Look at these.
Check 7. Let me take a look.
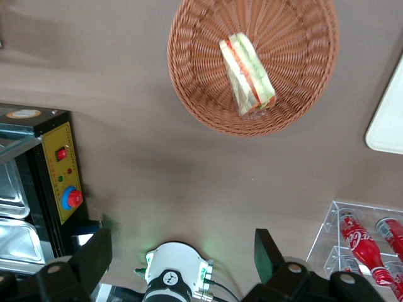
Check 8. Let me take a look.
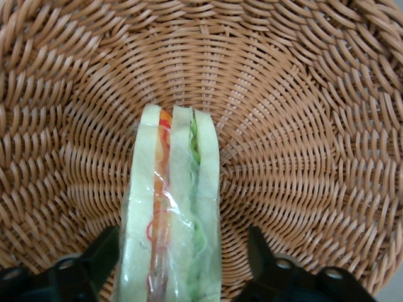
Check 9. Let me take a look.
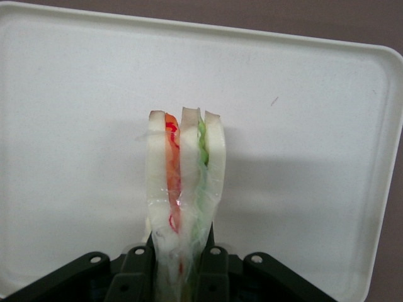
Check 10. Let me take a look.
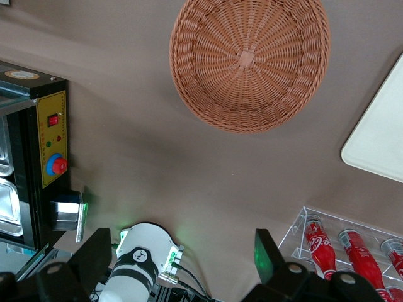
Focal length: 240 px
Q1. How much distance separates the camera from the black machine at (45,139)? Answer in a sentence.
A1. From the lens, the black machine at (45,139) is about 55 centimetres away.

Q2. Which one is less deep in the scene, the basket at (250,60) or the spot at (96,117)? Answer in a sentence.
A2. Between the basket at (250,60) and the spot at (96,117), the one that comes first in depth is the basket at (250,60).

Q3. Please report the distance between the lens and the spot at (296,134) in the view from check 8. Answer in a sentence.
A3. From where the picture was taken, the spot at (296,134) in the view from check 8 is about 19 centimetres away.

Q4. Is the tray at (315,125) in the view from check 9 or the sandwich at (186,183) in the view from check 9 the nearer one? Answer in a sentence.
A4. Of the tray at (315,125) in the view from check 9 and the sandwich at (186,183) in the view from check 9, the camera is closer to the sandwich.

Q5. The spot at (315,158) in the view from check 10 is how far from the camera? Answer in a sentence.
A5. The distance from the camera to the spot at (315,158) in the view from check 10 is 57 centimetres.

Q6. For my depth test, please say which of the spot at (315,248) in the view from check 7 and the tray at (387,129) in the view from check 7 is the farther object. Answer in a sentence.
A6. Comparing the tray at (387,129) in the view from check 7 and the spot at (315,248) in the view from check 7, the more distant object is the spot at (315,248) in the view from check 7.

